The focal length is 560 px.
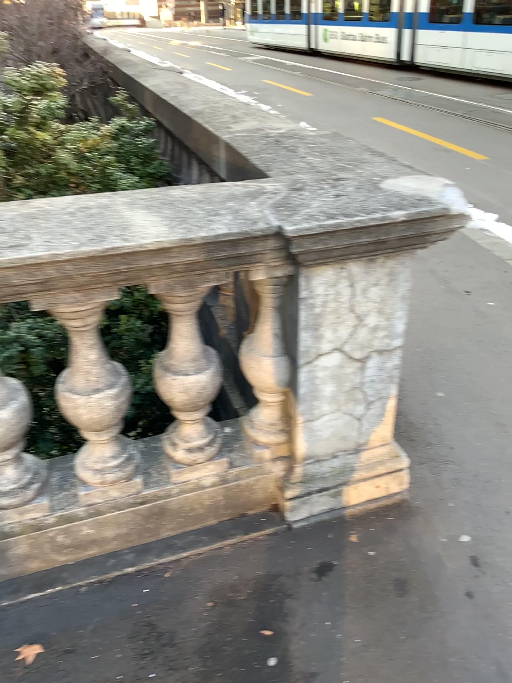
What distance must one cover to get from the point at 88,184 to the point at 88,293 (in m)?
1.61

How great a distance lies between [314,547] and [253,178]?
115 cm

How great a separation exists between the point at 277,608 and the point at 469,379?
1.45 m

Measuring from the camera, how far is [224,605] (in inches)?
64.3

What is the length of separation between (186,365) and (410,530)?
0.93 meters

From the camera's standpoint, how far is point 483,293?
333 cm

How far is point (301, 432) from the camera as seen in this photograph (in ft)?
5.80

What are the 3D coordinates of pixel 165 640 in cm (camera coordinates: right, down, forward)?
(-25, 84, 155)

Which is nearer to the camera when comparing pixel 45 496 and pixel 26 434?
pixel 45 496

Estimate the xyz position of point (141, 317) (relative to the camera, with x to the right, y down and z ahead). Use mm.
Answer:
(-534, -78, 2654)

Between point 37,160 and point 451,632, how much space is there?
2.57 metres

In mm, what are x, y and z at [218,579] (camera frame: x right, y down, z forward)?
(-110, 741, 1710)

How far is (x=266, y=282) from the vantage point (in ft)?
5.24

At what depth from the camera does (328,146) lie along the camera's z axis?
1836 mm

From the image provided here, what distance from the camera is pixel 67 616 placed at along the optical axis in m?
1.61

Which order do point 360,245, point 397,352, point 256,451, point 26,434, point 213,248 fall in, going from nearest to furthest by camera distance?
point 213,248, point 360,245, point 397,352, point 256,451, point 26,434

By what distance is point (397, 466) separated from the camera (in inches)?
76.5

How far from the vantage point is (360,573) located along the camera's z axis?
1.71 meters

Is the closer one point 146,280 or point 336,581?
point 146,280

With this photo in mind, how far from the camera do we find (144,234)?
1.23 metres

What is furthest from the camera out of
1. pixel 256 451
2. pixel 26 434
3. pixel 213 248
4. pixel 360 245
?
pixel 26 434

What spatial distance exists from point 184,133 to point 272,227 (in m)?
1.72

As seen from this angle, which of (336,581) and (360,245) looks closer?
(360,245)
